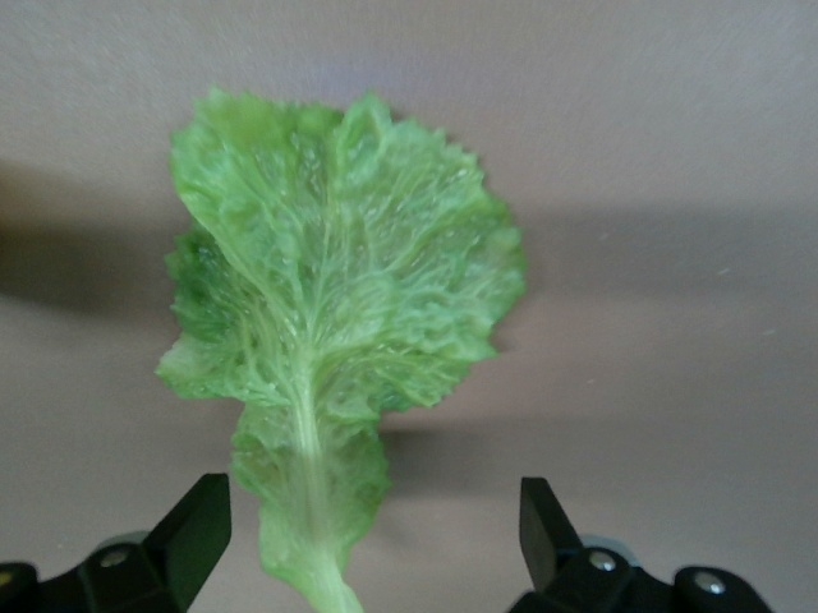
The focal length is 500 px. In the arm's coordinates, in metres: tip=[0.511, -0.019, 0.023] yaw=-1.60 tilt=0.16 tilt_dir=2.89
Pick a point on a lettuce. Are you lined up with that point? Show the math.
Lettuce: pixel (345, 268)
Spot straight below the gripper: (384, 454)
Offset right in the image ≈ -0.010 m
Offset up in the image ≈ 0.073 m
Image right, in the arm's axes = (cos(yaw), sin(yaw)) = (cos(-1.60), sin(-1.60)) = (-0.029, -1.000)
Image up, in the arm's axes = (-sin(yaw), cos(yaw)) = (1.000, -0.029)
Move = offset right × image right + offset up × image up = -0.010 × (-0.029, -1.000) + 0.073 × (1.000, -0.029) = (0.073, 0.008) m
Target = tip + move = (0.511, -0.019) + (0.073, 0.008) = (0.584, -0.011) m
Distance to move = √(0.073² + 0.008²) = 0.073 m
Lined up (within 0.02 m)? 0.073 ≥ 0.02, so no
